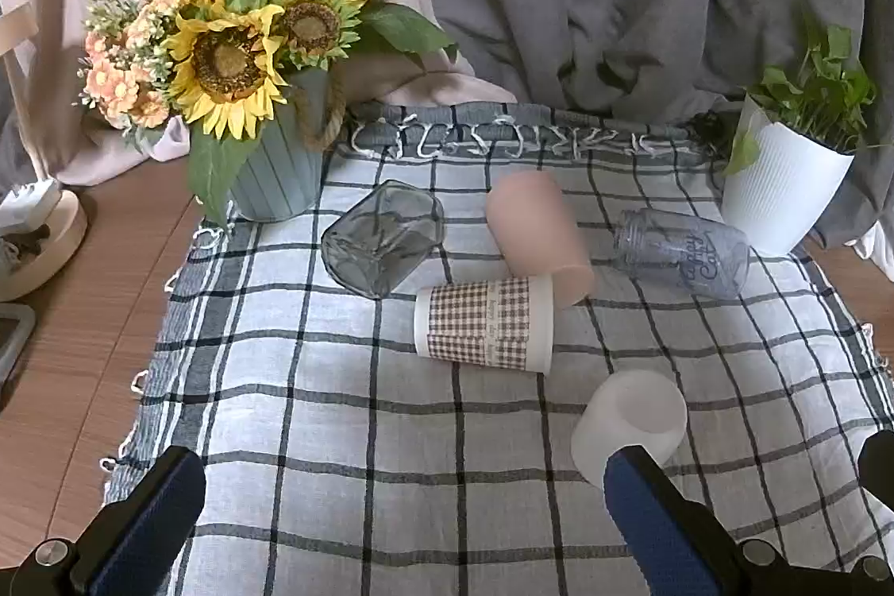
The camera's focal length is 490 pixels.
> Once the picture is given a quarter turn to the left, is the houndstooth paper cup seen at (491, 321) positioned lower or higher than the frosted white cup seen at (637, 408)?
Lower.
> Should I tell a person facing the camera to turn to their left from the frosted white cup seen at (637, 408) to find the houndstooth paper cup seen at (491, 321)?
No.
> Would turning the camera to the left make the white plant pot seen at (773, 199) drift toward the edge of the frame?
Yes.
